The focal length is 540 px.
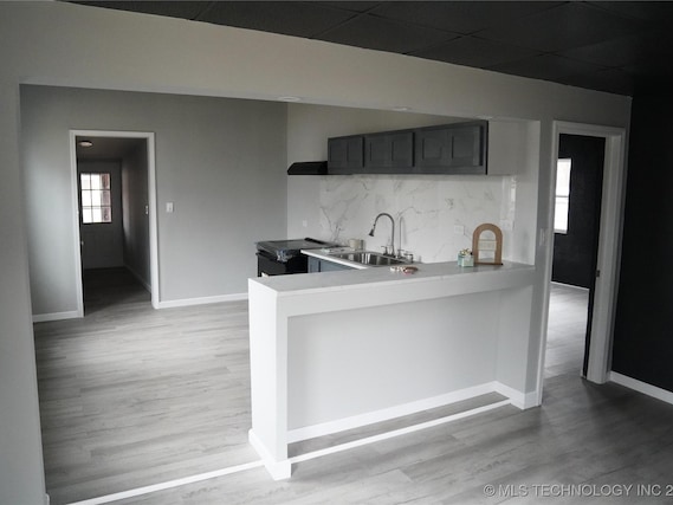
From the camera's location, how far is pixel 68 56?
7.03ft

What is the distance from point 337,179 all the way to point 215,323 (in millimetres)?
2132

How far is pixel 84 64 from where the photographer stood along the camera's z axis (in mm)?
2173

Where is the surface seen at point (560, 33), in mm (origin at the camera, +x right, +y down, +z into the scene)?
(1037, -1016, 2522)

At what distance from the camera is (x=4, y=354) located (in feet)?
7.18

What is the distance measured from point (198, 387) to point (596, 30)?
3.50m

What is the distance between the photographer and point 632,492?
2930 millimetres

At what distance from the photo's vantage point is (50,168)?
5756 millimetres

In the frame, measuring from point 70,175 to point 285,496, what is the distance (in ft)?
14.9

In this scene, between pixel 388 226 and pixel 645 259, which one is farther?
pixel 388 226

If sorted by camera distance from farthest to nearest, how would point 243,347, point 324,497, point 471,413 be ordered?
point 243,347 → point 471,413 → point 324,497

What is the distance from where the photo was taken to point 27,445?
7.50 feet

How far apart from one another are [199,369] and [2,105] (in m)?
2.93

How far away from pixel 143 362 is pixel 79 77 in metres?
3.08

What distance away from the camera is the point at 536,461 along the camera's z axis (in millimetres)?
3206

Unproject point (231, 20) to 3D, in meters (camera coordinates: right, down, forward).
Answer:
(-0.46, -1.02, 2.34)

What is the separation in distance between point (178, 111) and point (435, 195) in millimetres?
3347

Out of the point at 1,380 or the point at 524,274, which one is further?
the point at 524,274

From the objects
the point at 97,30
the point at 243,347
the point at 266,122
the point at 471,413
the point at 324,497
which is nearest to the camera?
the point at 97,30

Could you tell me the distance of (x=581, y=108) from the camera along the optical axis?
392cm

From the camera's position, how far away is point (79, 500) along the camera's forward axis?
2713mm

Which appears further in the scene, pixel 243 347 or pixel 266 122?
pixel 266 122

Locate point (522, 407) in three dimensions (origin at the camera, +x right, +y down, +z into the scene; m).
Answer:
(1.34, 1.12, 3.93)
